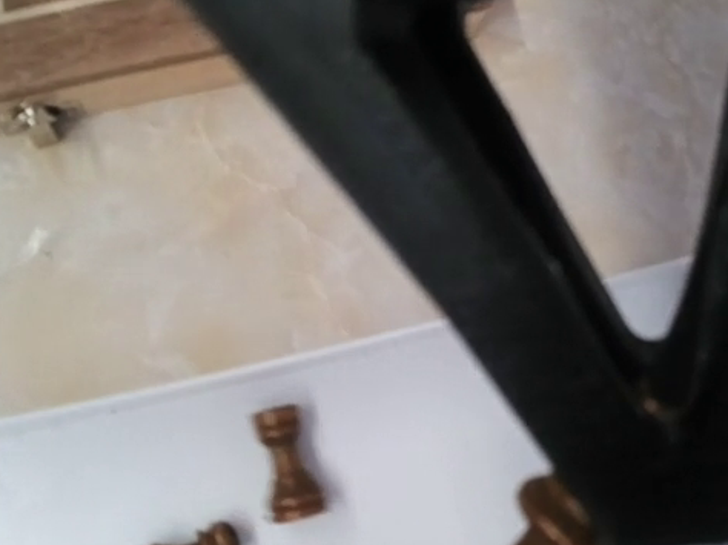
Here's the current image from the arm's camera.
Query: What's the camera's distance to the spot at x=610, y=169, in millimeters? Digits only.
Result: 256
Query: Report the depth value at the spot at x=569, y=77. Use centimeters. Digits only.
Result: 25.9
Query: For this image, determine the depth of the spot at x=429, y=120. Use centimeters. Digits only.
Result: 6.3
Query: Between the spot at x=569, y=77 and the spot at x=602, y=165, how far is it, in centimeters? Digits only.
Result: 3.3
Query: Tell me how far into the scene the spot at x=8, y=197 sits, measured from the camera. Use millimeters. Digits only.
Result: 224
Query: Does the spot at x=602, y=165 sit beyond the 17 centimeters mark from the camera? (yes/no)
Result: Yes.
